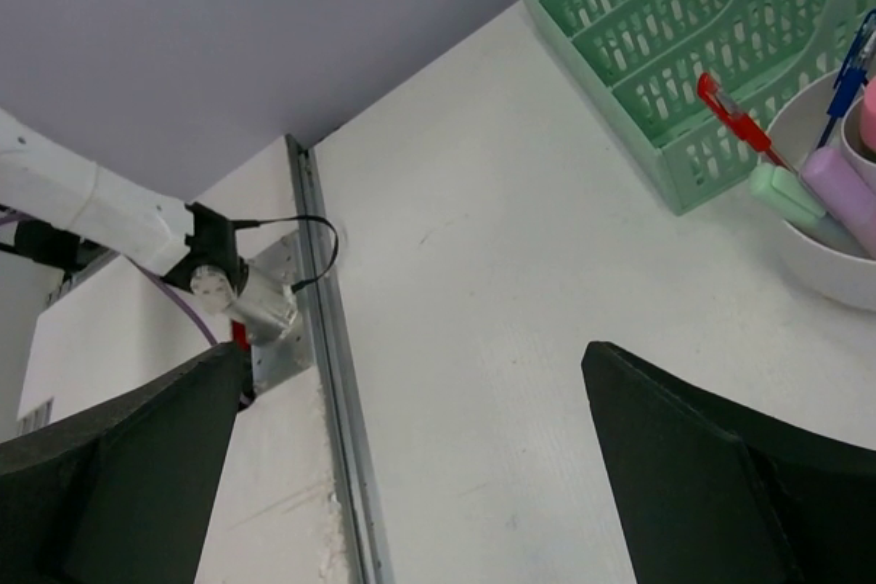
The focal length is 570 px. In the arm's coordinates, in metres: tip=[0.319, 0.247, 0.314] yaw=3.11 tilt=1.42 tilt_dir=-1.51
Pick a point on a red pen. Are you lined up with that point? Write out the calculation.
Red pen: at (709, 90)
Spot straight below the gripper: (658, 518)
Gap right in the picture ≈ 0.104 m
Gap up in the picture ≈ 0.208 m
Picture right, in the arm's axes = (cos(yaw), sin(yaw)) = (cos(3.11), sin(3.11)) = (-1.000, 0.032)
Picture up, in the arm's axes = (-sin(yaw), cos(yaw)) = (-0.032, -1.000)
Move = gap right × picture right + gap up × picture up = 0.104 × (-1.000, 0.032) + 0.208 × (-0.032, -1.000) = (-0.111, -0.205) m
Target = tip + move = (0.319, 0.247) + (-0.111, -0.205) = (0.208, 0.042) m
Length of the move = √((-0.111)² + (-0.205)²) = 0.233 m
Lined up (within 0.02 m)? 0.233 ≥ 0.02, so no
